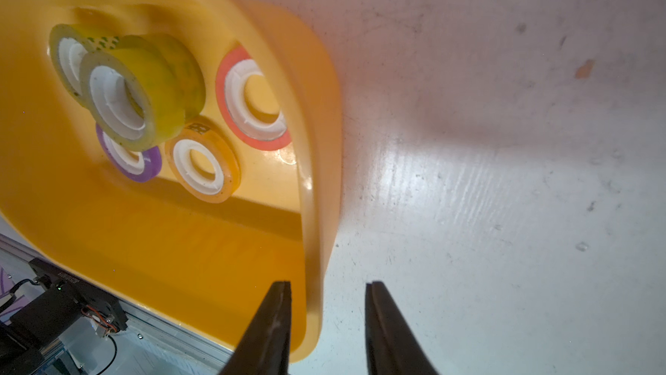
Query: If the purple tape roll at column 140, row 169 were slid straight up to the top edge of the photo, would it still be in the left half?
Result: Yes.
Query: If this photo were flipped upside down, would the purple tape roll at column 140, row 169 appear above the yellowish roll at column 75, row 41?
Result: Yes.
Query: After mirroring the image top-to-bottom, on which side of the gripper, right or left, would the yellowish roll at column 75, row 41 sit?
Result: Left.
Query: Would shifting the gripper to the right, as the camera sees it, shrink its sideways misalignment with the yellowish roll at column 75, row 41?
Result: No.
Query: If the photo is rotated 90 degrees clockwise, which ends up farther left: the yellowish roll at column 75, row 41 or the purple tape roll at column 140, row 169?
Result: The purple tape roll.
